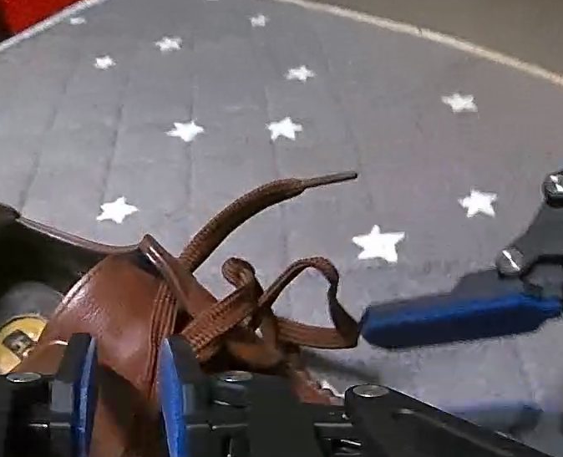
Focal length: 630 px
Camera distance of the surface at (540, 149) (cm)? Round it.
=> 38 centimetres
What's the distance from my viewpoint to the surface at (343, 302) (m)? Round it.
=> 0.30 metres
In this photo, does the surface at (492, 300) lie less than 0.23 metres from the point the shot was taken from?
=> Yes
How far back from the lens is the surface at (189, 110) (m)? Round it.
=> 0.44 metres
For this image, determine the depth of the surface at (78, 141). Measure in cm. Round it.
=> 42 centimetres
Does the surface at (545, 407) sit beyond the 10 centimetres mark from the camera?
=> Yes
